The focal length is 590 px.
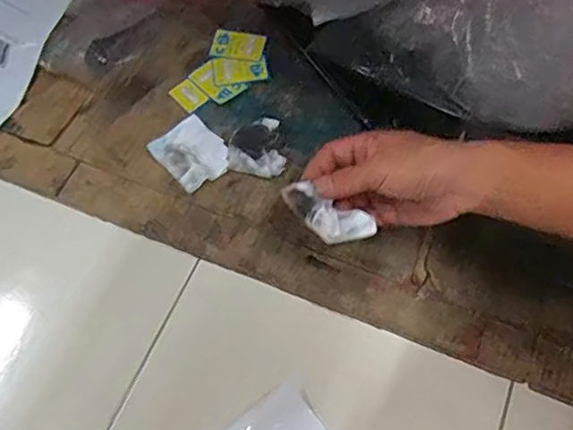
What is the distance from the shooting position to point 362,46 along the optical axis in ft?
2.10

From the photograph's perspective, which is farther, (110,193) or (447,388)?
(110,193)

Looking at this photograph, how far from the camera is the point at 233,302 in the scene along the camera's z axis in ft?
1.79

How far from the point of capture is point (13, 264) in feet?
1.89

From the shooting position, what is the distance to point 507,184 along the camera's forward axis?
1.322 feet

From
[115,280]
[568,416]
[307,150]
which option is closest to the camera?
[568,416]

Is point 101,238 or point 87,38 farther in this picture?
point 87,38

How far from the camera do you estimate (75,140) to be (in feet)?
2.05

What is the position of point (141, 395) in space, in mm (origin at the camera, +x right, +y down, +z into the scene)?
(-122, 153, 505)

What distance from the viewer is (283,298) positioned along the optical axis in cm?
54.5

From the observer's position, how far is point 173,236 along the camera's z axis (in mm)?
575

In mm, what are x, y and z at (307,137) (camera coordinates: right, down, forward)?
(22, -81, 619)

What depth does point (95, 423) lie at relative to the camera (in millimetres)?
500

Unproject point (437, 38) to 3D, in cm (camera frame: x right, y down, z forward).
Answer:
(15.1, -17.6, 59.0)

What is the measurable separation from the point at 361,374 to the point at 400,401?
0.133 feet

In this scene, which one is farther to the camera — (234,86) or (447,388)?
(234,86)

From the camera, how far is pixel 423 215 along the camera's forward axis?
467 millimetres

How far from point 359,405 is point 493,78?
1.098 feet

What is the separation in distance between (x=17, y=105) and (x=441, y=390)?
0.51 m

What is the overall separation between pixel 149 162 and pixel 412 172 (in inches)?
11.36

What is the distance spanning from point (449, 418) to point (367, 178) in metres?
0.22

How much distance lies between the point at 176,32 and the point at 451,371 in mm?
469

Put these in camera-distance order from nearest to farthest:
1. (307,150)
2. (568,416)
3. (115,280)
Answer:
(568,416) → (115,280) → (307,150)
